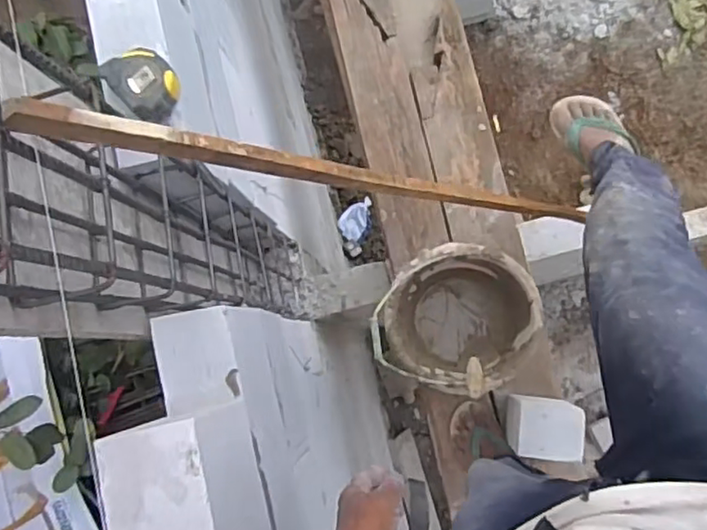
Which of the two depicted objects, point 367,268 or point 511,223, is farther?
point 367,268

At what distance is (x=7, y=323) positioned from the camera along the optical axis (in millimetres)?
553

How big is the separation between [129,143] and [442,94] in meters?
1.146

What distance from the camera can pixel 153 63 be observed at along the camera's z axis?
0.835 metres

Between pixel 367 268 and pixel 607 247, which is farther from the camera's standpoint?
pixel 367 268

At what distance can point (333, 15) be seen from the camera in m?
1.605

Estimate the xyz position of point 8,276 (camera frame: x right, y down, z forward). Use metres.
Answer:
(-0.305, 0.010, 0.560)

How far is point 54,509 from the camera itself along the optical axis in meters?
1.812

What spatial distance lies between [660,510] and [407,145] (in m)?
1.152

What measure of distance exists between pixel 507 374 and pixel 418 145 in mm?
589

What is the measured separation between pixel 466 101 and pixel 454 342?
573 mm

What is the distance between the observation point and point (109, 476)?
60.0cm

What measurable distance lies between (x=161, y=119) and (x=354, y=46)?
32.51 inches

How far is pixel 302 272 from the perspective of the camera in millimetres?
1615

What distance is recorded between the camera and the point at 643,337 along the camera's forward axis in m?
0.624

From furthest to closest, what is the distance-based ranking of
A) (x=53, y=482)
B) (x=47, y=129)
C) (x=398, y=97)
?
1. (x=53, y=482)
2. (x=398, y=97)
3. (x=47, y=129)

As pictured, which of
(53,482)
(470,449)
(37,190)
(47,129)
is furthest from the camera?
(53,482)

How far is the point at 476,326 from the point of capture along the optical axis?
4.739 feet

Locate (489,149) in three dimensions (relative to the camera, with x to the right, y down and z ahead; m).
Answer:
(0.319, -0.271, 1.483)

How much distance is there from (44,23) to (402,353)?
1.773 m

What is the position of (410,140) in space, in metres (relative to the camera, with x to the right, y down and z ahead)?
(0.136, -0.299, 1.520)

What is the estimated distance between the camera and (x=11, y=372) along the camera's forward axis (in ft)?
6.284
